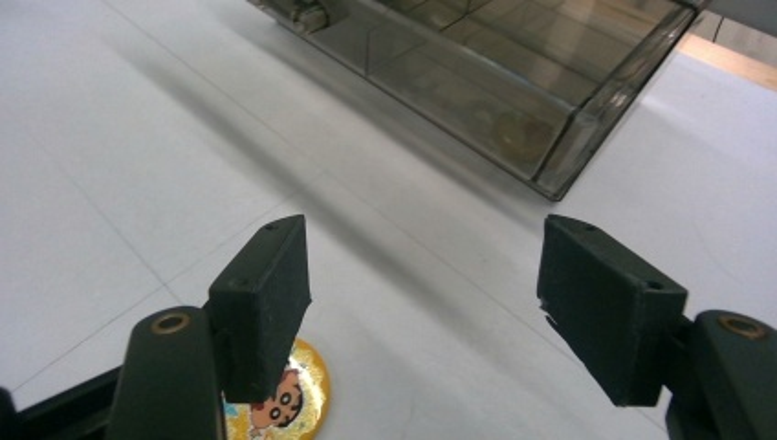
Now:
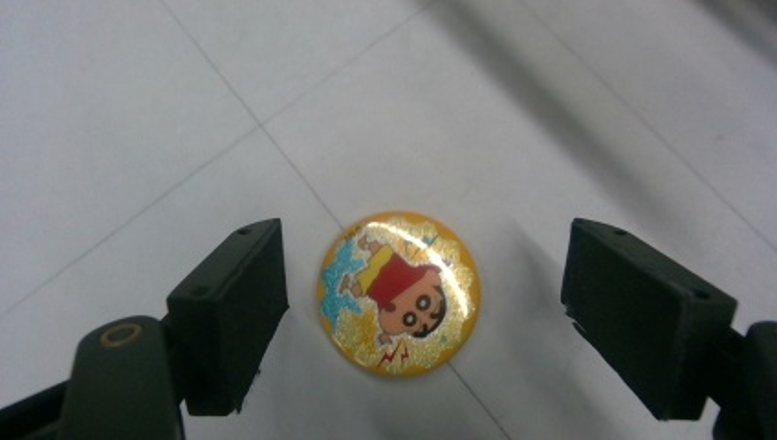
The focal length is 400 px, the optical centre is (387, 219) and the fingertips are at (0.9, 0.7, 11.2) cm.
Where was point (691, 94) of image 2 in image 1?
[463, 236]
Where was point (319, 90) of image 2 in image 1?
[212, 256]
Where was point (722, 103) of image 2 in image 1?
[483, 240]
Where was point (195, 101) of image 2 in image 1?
[112, 272]
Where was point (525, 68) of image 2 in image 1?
[355, 230]
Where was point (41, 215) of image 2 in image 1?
out of view
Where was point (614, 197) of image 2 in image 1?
[424, 306]
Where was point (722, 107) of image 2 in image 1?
[483, 242]
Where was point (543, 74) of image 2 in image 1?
[368, 232]
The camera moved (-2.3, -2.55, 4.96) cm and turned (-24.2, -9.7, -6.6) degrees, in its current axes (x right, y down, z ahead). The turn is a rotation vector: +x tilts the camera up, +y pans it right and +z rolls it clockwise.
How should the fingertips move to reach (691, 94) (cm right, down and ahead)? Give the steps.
In image 1: (463, 236)
Lens distortion: small
Corrected for the turn = (463, 236) rotated by (24.2, 9.7, 6.6) degrees = (553, 70)
Shift in x = 553 - 691 = -138 px
Pixels from centre = 553 - 387 = 166 px
Depth = (focal length × move right - pixels from centre × move ahead) / shift = (400 × (-2.3) - 166 × 4.96) / (-138) = (-920 - 823.36) / (-138) = -1743.36 / (-138) = 12.6 cm
Right of the camera = (x - centre x) × depth / focal length = (691 - 387) × 12.6 / 400 = 9.6 cm
Down from the camera = (y - centre y) × depth / focal length = (94 - 219) × 12.6 / 400 = -3.9 cm
From the fingertips = (right, down, depth) - fingertips = (9.6, -3.9, 12.6) - (0.9, 0.7, 11.2) = (8.7, -4.6, 1.4) cm
Would the fingertips close on that exact spot? no
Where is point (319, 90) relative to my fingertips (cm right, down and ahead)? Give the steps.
In image 1: (212, 256)
Lens distortion: small
Corrected for the turn = (212, 256) rotated by (24.2, 9.7, 6.6) degrees = (287, 68)
Shift in x = 287 - 319 = -32 px
Pixels from centre = 287 - 387 = -100 px
Depth = (focal length × move right - pixels from centre × move ahead) / shift = (400 × (-2.3) - (-100) × 4.96) / (-32) = (-920 - (-496)) / (-32) = -424 / (-32) = 13.2 cm
Right of the camera = (x - centre x) × depth / focal length = (319 - 387) × 13.2 / 400 = -2.2 cm
Down from the camera = (y - centre y) × depth / focal length = (90 - 219) × 13.2 / 400 = -4.3 cm
From the fingertips = (right, down, depth) - fingertips = (-2.2, -4.3, 13.2) - (0.9, 0.7, 11.2) = (-3.1, -5.0, 2.0) cm
Would the fingertips close on that exact spot? no
